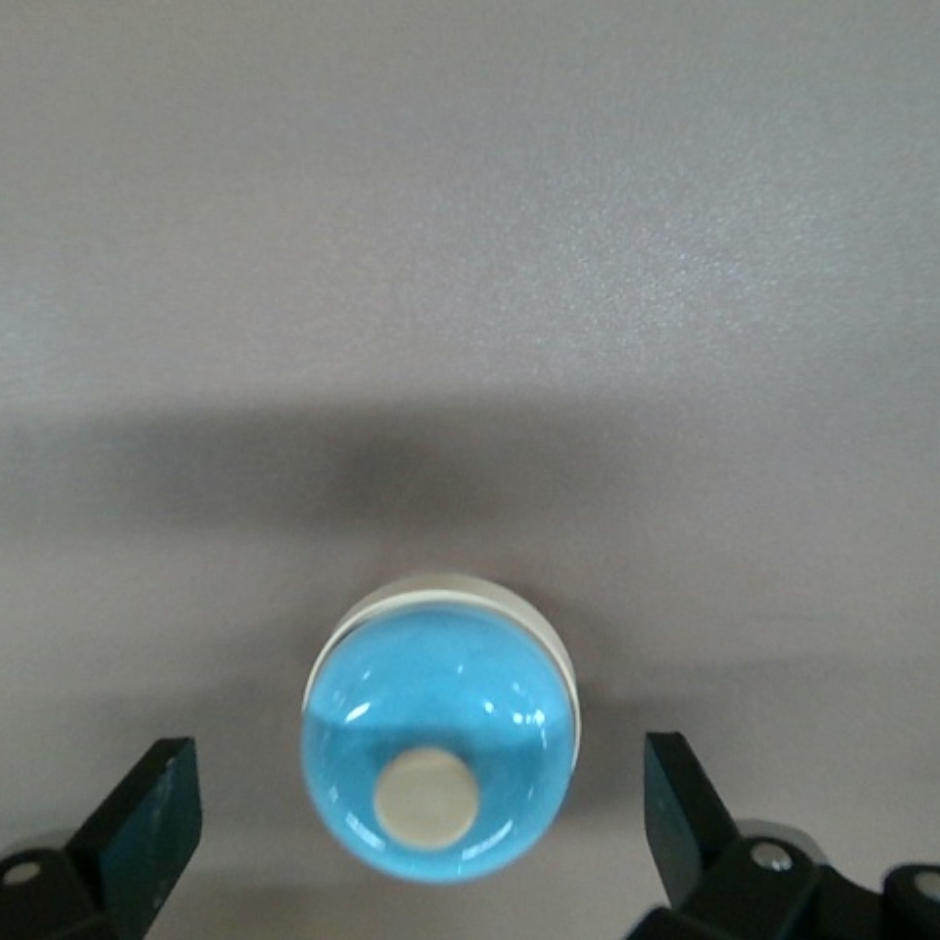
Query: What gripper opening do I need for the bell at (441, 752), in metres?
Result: around 0.053 metres
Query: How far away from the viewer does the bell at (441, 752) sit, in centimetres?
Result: around 13.9 centimetres
